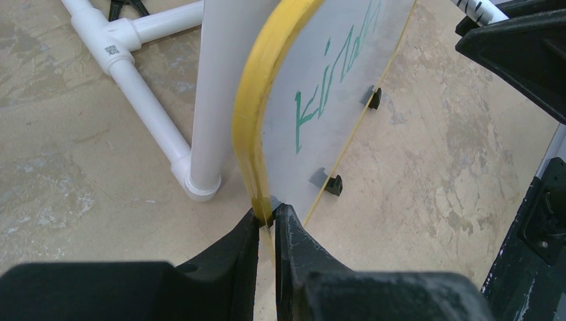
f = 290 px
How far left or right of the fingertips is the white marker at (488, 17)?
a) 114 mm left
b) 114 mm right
b) 114 mm right
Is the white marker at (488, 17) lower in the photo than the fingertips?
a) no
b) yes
a) no
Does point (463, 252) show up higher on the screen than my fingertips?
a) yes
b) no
b) no
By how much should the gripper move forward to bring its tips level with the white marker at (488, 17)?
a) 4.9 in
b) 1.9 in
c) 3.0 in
c) 3.0 in
